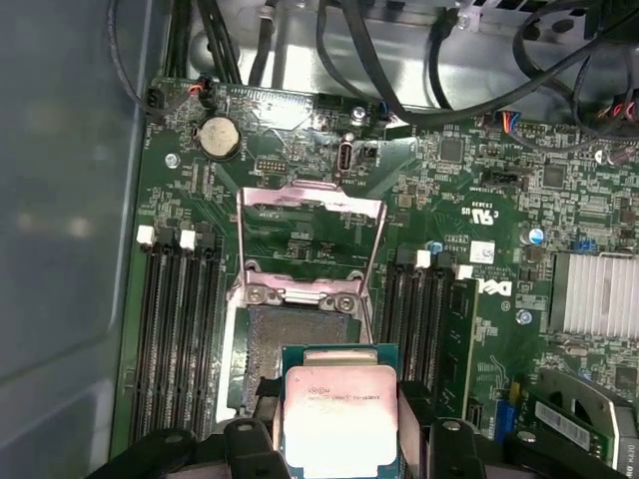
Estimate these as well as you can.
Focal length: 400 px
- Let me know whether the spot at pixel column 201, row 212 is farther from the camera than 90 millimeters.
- yes
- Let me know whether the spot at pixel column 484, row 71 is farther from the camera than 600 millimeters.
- no
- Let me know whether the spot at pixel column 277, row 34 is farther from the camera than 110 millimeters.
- yes
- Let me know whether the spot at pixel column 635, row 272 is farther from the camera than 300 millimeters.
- no
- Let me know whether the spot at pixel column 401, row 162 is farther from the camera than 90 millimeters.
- yes
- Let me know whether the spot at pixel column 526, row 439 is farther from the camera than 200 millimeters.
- no
